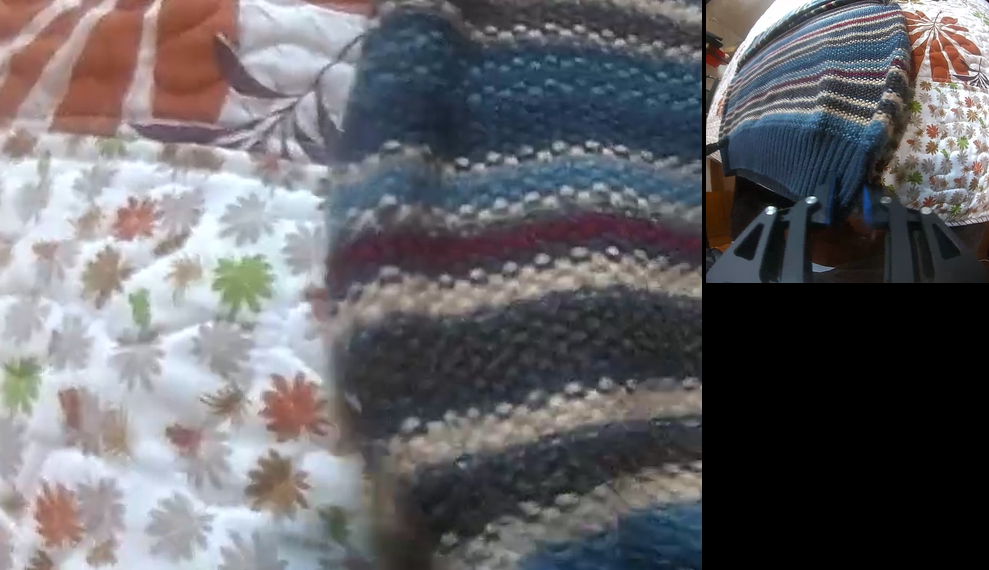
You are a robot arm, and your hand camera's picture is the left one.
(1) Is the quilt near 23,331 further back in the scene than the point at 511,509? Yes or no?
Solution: Yes.
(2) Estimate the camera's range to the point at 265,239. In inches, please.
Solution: 6 in.
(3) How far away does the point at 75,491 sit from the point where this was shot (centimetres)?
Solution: 14 cm.
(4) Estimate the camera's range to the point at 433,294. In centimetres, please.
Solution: 12 cm.
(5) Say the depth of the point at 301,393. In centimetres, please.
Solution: 14 cm.
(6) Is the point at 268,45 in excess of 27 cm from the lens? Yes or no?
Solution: No.
